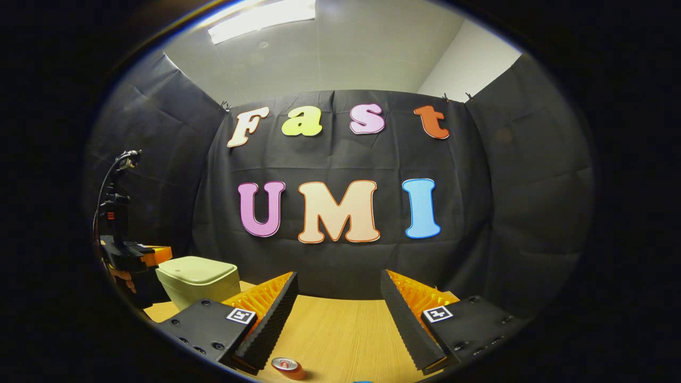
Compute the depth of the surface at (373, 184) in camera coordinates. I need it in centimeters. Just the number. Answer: 81.4
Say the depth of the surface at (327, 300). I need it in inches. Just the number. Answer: 27.0
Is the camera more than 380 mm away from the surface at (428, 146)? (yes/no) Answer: yes
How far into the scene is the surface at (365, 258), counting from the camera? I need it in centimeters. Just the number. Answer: 73.3
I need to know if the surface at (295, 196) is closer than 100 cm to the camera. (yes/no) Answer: yes
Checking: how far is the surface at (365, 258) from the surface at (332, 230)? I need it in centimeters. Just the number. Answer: 21.8
